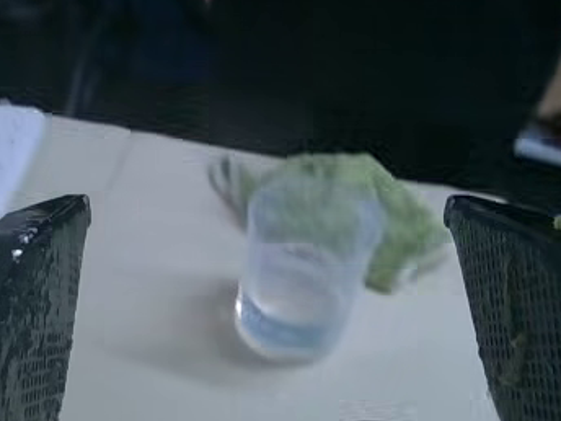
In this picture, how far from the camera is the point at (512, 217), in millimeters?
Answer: 90 mm.
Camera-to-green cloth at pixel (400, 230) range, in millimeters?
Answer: 570 mm.
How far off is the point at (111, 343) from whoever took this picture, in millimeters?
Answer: 448 mm.
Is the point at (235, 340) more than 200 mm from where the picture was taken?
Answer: Yes.
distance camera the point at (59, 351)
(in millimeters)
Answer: 85 mm.
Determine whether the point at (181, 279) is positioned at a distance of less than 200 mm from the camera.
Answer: No.
